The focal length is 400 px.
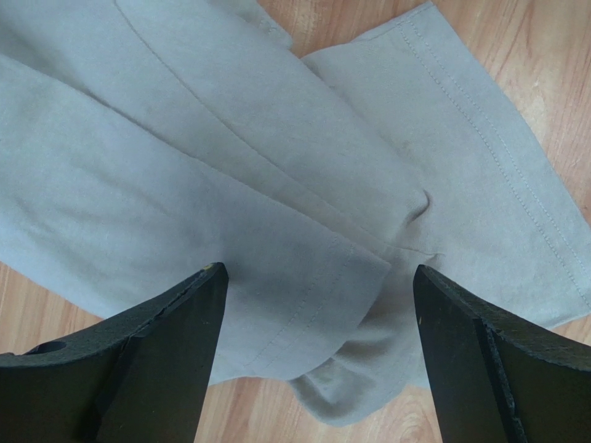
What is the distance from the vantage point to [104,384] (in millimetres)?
68

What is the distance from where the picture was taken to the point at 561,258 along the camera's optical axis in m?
0.20

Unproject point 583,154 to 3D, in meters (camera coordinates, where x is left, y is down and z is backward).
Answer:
(-0.146, -0.034, -0.192)

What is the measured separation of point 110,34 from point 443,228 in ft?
0.58

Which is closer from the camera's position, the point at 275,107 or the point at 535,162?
the point at 275,107

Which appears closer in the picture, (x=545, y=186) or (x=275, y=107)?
(x=275, y=107)

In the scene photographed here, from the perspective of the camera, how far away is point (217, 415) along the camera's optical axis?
0.24 m

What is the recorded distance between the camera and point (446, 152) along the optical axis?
0.20m

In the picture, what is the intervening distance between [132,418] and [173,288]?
4.4cm

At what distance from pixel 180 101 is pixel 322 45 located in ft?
0.28

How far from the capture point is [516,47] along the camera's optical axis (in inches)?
7.53

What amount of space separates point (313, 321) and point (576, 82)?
17.4 cm

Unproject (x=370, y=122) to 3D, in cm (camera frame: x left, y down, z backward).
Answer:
(-3.9, -5.2, -20.8)

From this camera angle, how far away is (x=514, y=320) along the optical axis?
0.287 ft

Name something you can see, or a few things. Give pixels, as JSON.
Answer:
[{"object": "tan t-shirt", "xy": [200, 184]}]

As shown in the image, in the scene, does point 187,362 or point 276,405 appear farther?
point 276,405

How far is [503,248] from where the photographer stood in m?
0.20

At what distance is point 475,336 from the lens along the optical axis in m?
0.09
